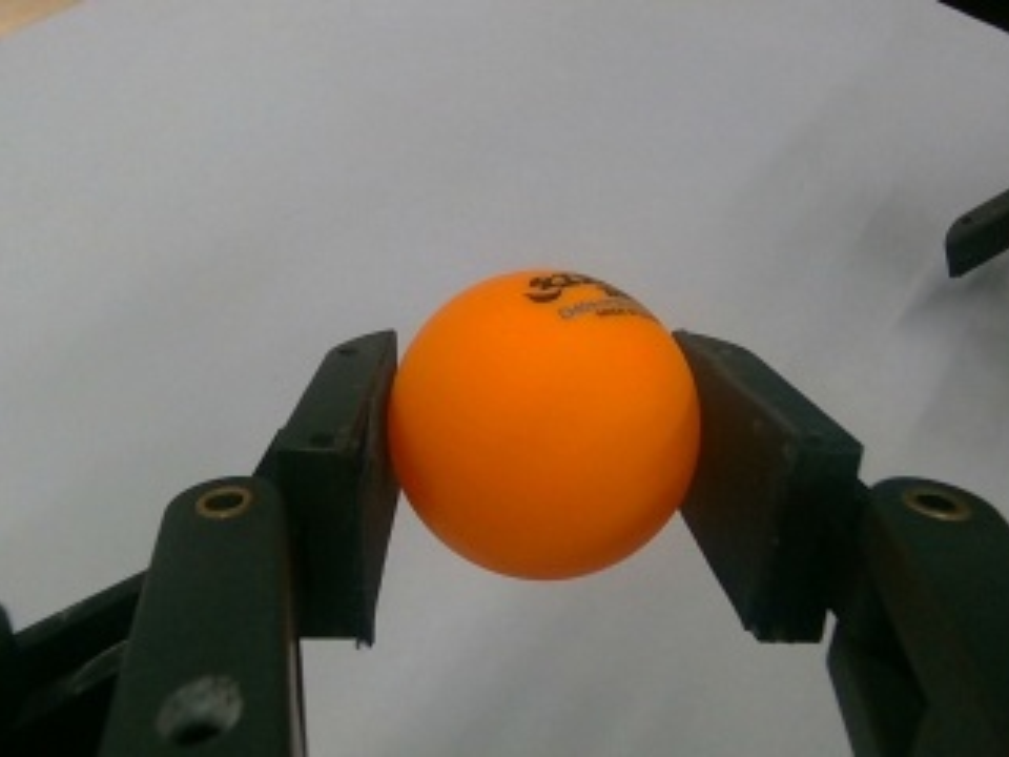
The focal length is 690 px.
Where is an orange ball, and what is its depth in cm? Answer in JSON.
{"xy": [543, 411], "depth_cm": 8.1}
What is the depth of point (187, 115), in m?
0.286
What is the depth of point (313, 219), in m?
0.264
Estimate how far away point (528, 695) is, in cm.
18.5
